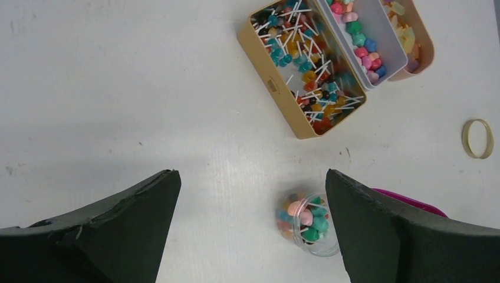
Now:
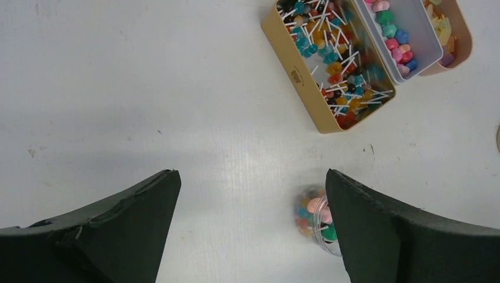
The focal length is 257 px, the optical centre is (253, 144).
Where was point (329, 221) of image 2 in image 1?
[309, 223]
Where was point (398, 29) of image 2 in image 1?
[367, 38]
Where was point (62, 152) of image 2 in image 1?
[42, 168]
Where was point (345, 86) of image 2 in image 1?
[320, 94]
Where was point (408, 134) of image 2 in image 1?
[381, 136]
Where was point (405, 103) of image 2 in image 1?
[377, 107]
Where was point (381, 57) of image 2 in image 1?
[351, 65]
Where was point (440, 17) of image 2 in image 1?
[404, 27]
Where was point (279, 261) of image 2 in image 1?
[263, 264]
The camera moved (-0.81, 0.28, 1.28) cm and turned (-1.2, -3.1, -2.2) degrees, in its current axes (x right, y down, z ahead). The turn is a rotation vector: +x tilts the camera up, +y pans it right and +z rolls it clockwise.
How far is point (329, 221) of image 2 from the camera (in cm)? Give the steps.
In image 1: (309, 223)
Lens distortion: small
With the camera's turn undone = (309, 223) rotated by (1.2, 3.1, 2.2) degrees = (320, 220)
Disparity in x = 320 − 329 = -9 px, too small to triangulate
Depth by eye ≈ 34.1 cm
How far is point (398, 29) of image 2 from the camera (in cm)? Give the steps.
In image 1: (367, 38)
Lens distortion: small
With the camera's turn undone = (367, 38) rotated by (1.2, 3.1, 2.2) degrees = (389, 34)
Disparity in x = 389 − 398 = -9 px, too small to triangulate
Depth by eye ≈ 41.5 cm
